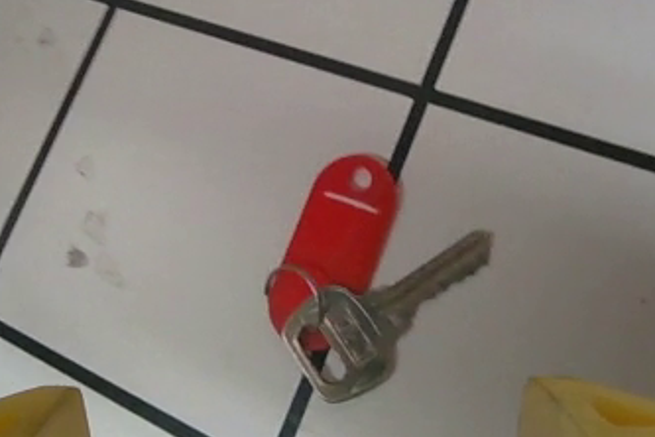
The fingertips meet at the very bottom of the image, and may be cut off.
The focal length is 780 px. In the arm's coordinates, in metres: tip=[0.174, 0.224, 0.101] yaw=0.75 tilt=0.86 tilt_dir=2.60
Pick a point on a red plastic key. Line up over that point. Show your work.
Red plastic key: pixel (353, 203)
Where the gripper would land: (430, 423)
Offset right in the picture ≈ -0.015 m
Offset up in the picture ≈ 0.050 m
Picture right, in the arm's axes = (cos(yaw), sin(yaw)) = (cos(0.75), sin(0.75)) = (0.732, 0.682)
Picture up, in the arm's axes = (-sin(yaw), cos(yaw)) = (-0.682, 0.732)
Move = offset right × picture right + offset up × picture up = -0.015 × (0.732, 0.682) + 0.050 × (-0.682, 0.732) = (-0.045, 0.026) m
Target = tip + move = (0.174, 0.224) + (-0.045, 0.026) = (0.129, 0.250) m
Length of the move = √((-0.045)² + 0.026²) = 0.052 m
Lined up before the move (within 0.02 m)? 0.052 ≥ 0.02, so no
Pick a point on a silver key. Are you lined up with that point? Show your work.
Silver key: pixel (360, 327)
Where the gripper would land: (430, 423)
Offset right in the picture ≈ -0.014 m
Offset up in the picture ≈ 0.021 m
Picture right, in the arm's axes = (cos(yaw), sin(yaw)) = (cos(0.75), sin(0.75)) = (0.732, 0.682)
Picture up, in the arm's axes = (-sin(yaw), cos(yaw)) = (-0.682, 0.732)
Move = offset right × picture right + offset up × picture up = -0.014 × (0.732, 0.682) + 0.021 × (-0.682, 0.732) = (-0.025, 0.006) m
Target = tip + move = (0.174, 0.224) + (-0.025, 0.006) = (0.149, 0.230) m
Length of the move = √((-0.025)² + 0.006²) = 0.026 m
Lined up (within 0.02 m)? 0.026 ≥ 0.02, so no
